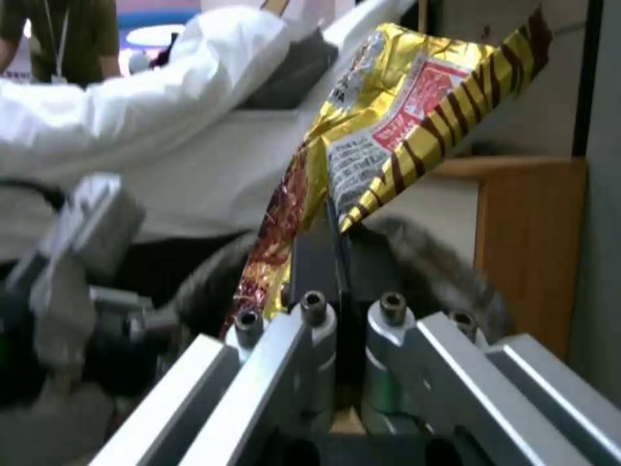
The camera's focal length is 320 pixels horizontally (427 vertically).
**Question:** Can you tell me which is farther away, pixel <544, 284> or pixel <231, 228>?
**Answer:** pixel <231, 228>

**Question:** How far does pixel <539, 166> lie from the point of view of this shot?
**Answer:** ~459 millimeters

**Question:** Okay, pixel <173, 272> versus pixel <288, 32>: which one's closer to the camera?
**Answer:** pixel <173, 272>

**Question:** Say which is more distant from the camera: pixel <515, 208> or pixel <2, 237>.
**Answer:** pixel <2, 237>

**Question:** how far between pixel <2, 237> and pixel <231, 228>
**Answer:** ~374 millimeters

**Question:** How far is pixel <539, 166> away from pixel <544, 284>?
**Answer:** ~150 millimeters

